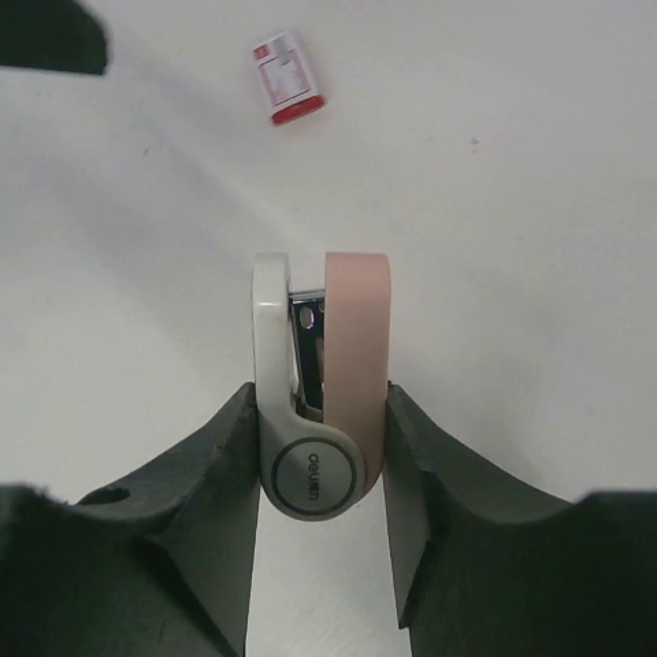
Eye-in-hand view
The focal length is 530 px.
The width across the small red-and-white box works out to 4 cm.
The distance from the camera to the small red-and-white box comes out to 37 cm.
